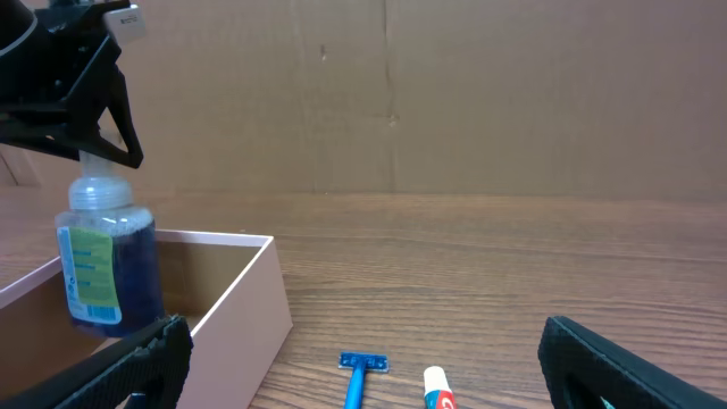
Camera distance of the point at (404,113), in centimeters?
About 59.1 centimeters.
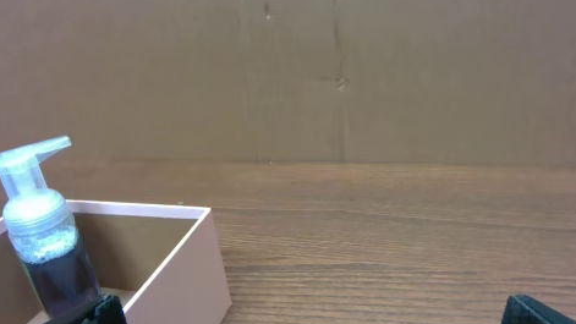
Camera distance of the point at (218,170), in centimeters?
About 66.9 centimeters.
